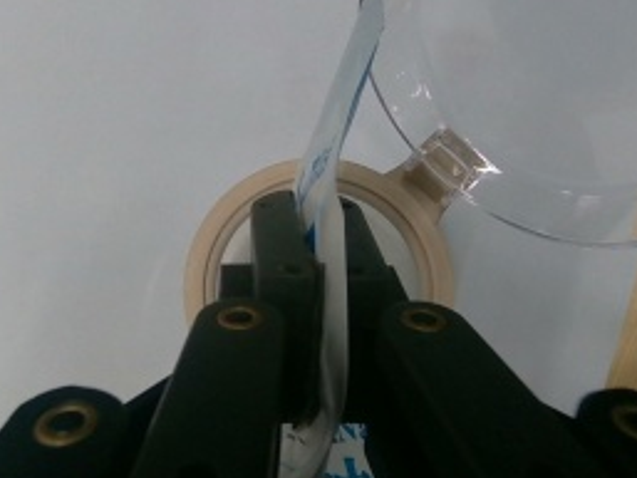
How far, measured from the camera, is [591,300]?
0.848 feet

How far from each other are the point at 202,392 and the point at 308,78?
0.737ft

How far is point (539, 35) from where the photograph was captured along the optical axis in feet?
0.892

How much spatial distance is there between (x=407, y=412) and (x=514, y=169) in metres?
0.092

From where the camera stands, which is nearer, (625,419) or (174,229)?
(625,419)

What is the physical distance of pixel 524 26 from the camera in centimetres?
27.2

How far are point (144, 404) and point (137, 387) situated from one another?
0.632 ft

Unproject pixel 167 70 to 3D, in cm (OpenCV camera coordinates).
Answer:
(-7.6, -8.4, 26.3)

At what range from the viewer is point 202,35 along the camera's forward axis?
26.6 cm

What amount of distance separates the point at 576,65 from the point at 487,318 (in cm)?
12.9

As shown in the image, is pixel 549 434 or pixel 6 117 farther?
pixel 6 117

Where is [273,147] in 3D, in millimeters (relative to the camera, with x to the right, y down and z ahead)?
(-22, -44, 260)

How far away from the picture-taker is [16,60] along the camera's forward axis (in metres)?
0.261

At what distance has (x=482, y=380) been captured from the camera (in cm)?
6.8

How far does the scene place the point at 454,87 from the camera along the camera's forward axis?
0.267 metres

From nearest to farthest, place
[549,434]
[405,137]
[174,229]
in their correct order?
[549,434]
[405,137]
[174,229]

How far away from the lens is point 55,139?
257 mm
